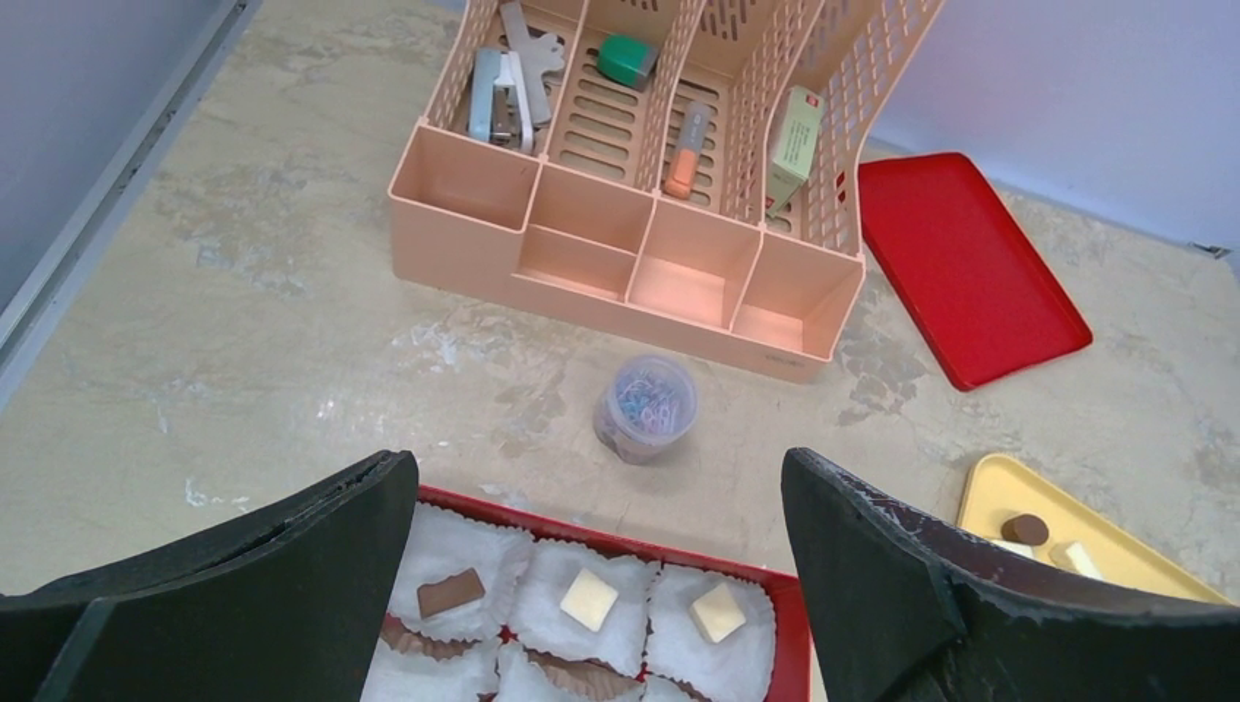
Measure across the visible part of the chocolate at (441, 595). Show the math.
Actual span: about 3.4 cm
Opposite edges: (418, 604), (480, 581)
Span in pixels = sqrt((480 - 418)^2 + (604 - 581)^2) = 66 px
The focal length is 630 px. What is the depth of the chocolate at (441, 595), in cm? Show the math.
Distance = focal length * actual span / span in pixels = 630 * 3.4 / 66 = 32.5 cm
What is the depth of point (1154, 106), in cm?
62.9
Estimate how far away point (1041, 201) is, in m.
0.72
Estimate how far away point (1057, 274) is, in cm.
66.7
